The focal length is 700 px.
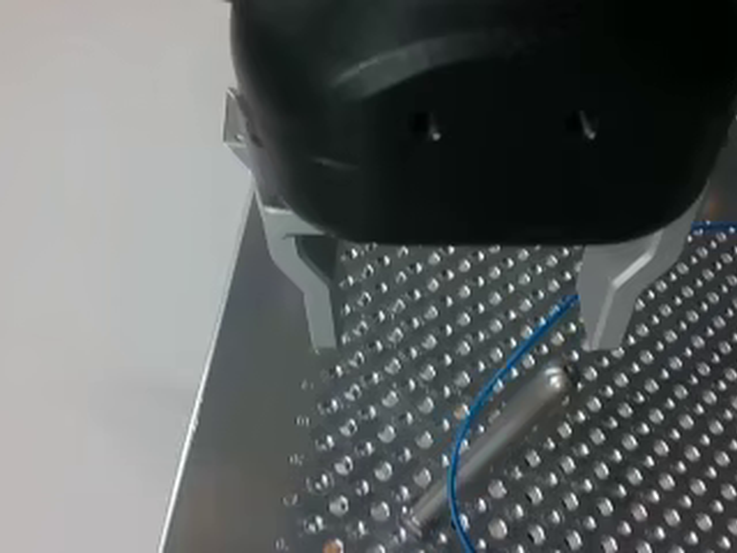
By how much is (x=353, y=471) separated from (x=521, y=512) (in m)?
0.089

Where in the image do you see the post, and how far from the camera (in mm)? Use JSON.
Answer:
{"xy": [505, 434], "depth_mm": 215}

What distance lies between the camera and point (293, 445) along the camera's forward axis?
341 mm

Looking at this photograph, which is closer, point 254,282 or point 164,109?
point 254,282

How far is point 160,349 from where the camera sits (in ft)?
1.165

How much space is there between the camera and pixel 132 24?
487mm

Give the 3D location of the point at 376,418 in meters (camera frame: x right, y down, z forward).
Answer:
(0.004, 0.073, 0.360)

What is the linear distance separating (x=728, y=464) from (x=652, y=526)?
71 mm

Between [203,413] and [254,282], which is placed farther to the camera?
[254,282]

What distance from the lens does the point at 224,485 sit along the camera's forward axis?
12.73 inches

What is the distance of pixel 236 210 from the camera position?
0.422 meters

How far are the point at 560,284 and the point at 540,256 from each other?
2.3 cm

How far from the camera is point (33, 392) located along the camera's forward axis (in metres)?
0.329

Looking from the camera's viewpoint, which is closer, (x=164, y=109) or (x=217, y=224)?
(x=217, y=224)

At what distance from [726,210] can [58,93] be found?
1.542 ft

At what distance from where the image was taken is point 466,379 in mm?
387

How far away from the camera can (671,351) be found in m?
0.430

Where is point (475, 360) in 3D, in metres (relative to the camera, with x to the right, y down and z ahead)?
(0.061, 0.048, 0.393)
